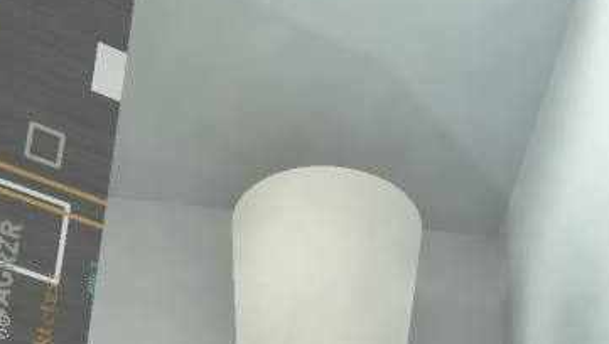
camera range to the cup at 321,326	536 millimeters
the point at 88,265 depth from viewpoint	401 millimeters
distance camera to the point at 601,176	490 millimeters
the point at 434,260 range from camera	652 millimeters
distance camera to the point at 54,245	398 millimeters
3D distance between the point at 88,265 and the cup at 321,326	153 millimeters
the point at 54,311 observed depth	389 millimeters
